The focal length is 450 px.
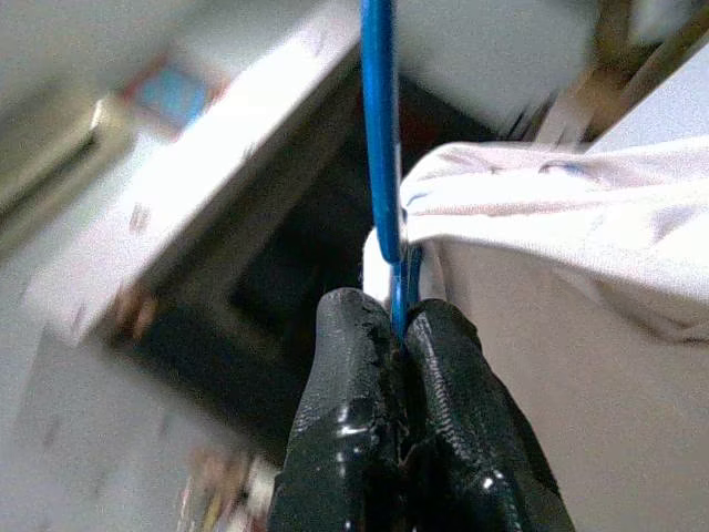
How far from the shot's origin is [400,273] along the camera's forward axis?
8.9cm

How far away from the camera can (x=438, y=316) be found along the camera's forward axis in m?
0.080

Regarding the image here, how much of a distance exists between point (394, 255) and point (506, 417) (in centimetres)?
3.4

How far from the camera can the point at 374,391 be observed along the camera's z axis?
0.061m

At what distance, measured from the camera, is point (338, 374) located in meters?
0.065

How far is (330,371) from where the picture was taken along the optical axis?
6.6 cm

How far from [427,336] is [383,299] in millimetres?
18

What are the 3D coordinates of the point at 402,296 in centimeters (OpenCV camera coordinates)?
(1.0, 0.7, 8.8)

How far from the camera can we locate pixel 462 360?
0.225 ft

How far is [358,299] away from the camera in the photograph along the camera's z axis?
8.2cm

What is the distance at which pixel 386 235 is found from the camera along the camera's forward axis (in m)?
0.082

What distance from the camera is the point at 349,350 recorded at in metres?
0.068

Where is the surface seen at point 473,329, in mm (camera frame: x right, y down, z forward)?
(22, 13, 82)

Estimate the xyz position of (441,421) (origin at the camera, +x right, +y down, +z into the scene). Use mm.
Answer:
(12, 22, 61)
